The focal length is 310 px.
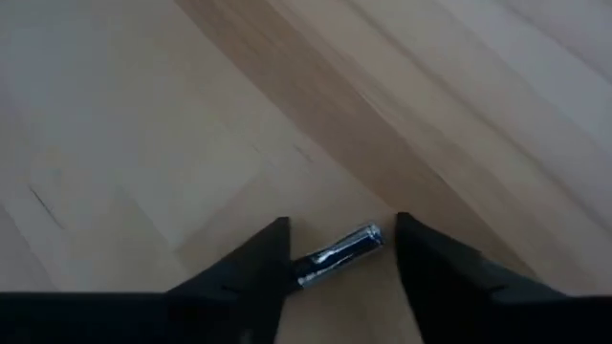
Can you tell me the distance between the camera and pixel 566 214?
9.5 cm

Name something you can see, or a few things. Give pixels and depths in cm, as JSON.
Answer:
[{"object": "battery", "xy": [340, 252], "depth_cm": 9.9}]

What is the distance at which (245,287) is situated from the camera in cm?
6.1

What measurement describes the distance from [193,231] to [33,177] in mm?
71

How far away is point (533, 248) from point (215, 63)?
124 mm

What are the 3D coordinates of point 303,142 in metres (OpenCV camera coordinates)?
(-0.002, -0.011, 0.108)

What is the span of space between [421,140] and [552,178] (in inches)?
1.63

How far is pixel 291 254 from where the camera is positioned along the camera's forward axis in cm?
10.5

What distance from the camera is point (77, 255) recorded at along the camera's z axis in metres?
0.115

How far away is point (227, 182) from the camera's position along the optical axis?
0.361 feet

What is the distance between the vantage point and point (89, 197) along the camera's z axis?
11.7 cm

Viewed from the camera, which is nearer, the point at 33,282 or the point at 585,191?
the point at 585,191

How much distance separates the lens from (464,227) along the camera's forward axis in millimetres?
99

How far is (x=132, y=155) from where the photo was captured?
0.116m

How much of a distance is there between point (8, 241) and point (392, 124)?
0.152 meters

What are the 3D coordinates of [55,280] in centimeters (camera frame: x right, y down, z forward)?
(-9.5, 4.0, 11.6)
